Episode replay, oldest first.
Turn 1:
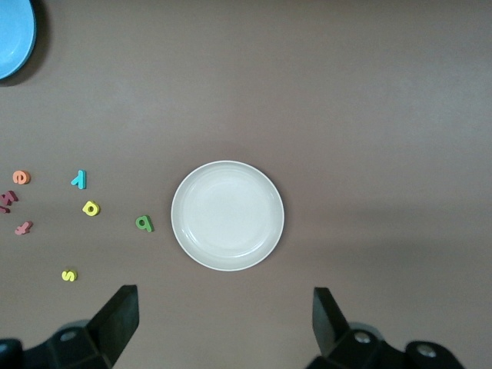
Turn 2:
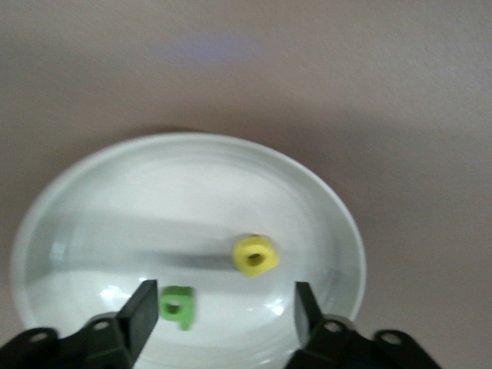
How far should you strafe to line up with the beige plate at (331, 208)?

Right: 5.7 centimeters.

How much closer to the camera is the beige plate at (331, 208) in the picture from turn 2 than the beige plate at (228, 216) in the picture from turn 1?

37.5 centimeters.

